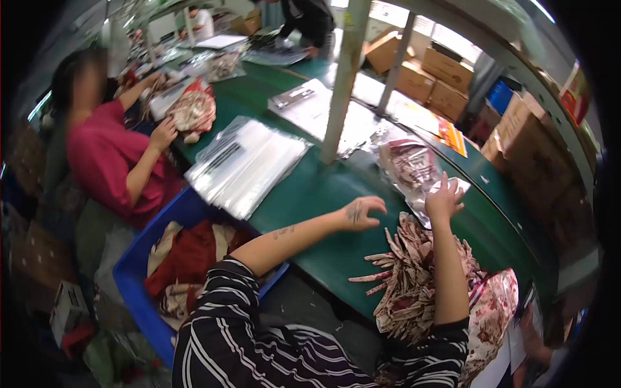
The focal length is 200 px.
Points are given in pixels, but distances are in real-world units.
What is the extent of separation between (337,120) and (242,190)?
0.332 meters

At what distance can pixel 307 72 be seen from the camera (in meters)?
1.091

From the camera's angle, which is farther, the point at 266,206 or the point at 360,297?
the point at 266,206

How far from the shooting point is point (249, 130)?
674 millimetres

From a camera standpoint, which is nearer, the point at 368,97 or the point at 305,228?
the point at 305,228

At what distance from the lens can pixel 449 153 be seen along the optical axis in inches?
29.02

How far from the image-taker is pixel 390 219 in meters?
0.563

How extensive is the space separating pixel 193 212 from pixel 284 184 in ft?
1.677

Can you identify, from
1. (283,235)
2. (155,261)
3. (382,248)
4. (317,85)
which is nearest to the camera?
(283,235)

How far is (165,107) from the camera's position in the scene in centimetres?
73.3

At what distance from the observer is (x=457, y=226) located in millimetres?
609

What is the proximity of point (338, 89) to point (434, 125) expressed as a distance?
2.458 feet

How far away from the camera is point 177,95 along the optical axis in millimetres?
808

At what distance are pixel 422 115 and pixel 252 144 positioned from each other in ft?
2.838

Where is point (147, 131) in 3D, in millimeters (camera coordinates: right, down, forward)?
(-961, -411, 875)

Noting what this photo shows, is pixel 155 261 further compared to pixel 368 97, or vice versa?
pixel 368 97

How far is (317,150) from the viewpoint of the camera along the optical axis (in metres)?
0.667

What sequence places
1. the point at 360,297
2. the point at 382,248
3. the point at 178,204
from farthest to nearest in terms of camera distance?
the point at 178,204
the point at 382,248
the point at 360,297

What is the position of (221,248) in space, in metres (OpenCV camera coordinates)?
(-0.342, 0.204, 0.745)

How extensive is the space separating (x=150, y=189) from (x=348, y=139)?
79.5 centimetres

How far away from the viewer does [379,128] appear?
78.2 centimetres

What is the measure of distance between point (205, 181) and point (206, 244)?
284 millimetres

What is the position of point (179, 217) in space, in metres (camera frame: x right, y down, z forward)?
(-0.572, 0.083, 0.777)
